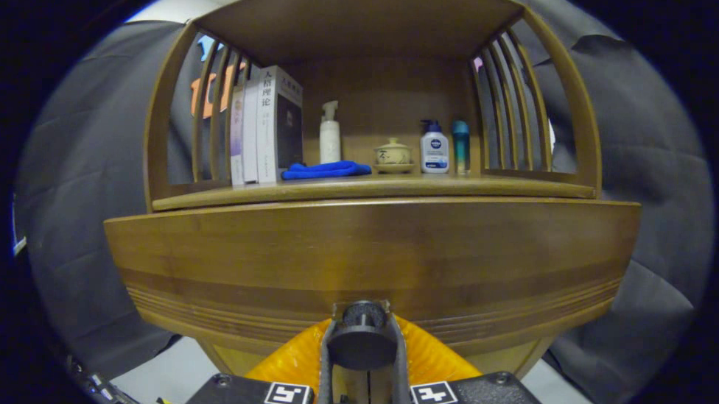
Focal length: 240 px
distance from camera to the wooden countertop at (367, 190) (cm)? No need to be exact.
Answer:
14
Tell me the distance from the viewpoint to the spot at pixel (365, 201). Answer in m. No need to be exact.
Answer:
0.14
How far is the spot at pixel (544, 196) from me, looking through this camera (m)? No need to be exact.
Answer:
0.13
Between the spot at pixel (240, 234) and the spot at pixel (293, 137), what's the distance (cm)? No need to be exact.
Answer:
35
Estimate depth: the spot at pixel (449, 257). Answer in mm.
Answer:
137
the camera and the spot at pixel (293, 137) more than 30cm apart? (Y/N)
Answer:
Y
